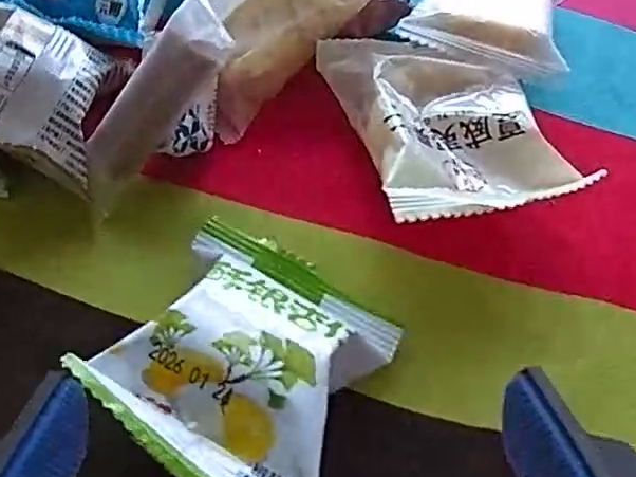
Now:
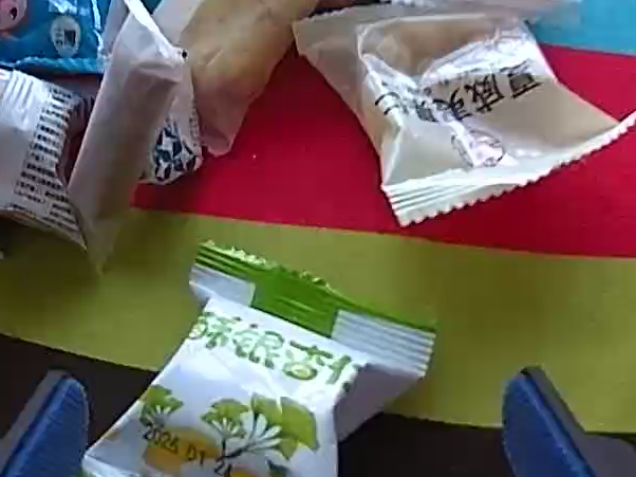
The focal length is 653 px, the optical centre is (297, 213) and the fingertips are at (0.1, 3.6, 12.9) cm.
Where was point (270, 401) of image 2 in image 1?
[277, 340]
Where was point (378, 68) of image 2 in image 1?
[389, 93]
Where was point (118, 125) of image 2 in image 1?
[155, 92]
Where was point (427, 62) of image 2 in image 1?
[429, 98]
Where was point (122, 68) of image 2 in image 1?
[173, 41]
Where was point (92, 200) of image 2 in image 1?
[109, 158]
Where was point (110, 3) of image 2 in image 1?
out of view
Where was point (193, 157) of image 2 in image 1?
[207, 139]
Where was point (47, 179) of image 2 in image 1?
[71, 129]
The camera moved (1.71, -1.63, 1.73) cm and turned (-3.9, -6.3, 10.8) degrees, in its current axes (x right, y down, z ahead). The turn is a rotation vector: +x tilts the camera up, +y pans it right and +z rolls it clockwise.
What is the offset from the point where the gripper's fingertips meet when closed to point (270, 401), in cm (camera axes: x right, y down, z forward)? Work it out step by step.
In image 1: (277, 340)
Lens distortion: small
Corrected for the turn = (277, 340) rotated by (3.9, 6.3, -10.8) degrees = (368, 290)
Parallax in y = 290 - 401 = -111 px
Pixels from centre = 290 - 213 = 77 px
Depth = (focal length × move down - pixels from centre × move ahead) / parallax = (653 × (-1.63) - 77 × 1.73) / (-111) = (-1064.39 - 133.21) / (-111) = -1197.6 / (-111) = 10.8 cm
Right of the camera = (x - centre x) × depth / focal length = (270 - 297) × 10.8 / 653 = -0.4 cm
Down from the camera = (y - centre y) × depth / focal length = (401 - 213) × 10.8 / 653 = 3.1 cm
From the fingertips = (right, down, depth) - fingertips = (-0.4, 3.1, 10.8) - (0.1, 3.6, 12.9) = (-0.5, -0.5, -2.1) cm
Is that point where the fingertips would close? maybe
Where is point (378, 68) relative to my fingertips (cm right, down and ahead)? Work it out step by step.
In image 1: (389, 93)
Lens distortion: small
Corrected for the turn = (389, 93) rotated by (3.9, 6.3, -10.8) degrees = (436, 21)
Parallax in x = 436 - 378 = 58 px
Pixels from centre = 436 - 297 = 139 px
Depth = (focal length × move right - pixels from centre × move ahead) / parallax = (653 × 1.71 - 139 × 1.73) / 58 = (1116.63 - 240.47) / 58 = 876.16 / 58 = 15.1 cm
Right of the camera = (x - centre x) × depth / focal length = (378 - 297) × 15.1 / 653 = 1.9 cm
Down from the camera = (y - centre y) × depth / focal length = (68 - 213) × 15.1 / 653 = -3.4 cm
From the fingertips = (right, down, depth) - fingertips = (1.9, -3.4, 15.1) - (0.1, 3.6, 12.9) = (1.8, -7.0, 2.2) cm
Is that point where the fingertips would close? no
